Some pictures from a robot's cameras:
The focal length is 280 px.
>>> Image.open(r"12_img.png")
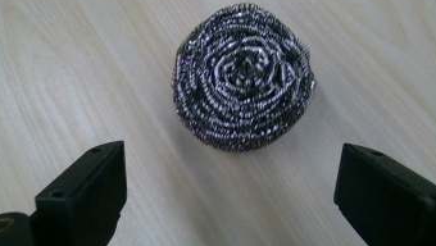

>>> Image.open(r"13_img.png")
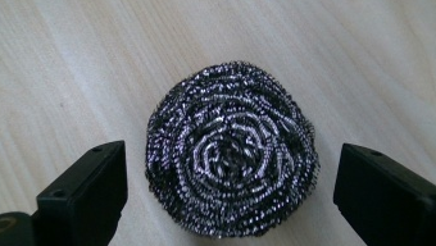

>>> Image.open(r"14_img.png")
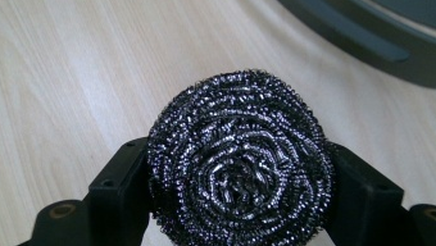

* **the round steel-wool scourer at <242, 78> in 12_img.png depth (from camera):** 0.107m
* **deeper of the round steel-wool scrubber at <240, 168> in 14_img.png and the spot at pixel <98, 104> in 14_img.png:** the spot at pixel <98, 104> in 14_img.png
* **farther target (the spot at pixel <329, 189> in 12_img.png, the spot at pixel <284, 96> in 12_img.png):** the spot at pixel <329, 189> in 12_img.png
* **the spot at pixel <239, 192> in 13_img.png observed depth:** 0.083m
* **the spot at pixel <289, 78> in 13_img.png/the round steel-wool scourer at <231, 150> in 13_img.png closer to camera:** the round steel-wool scourer at <231, 150> in 13_img.png
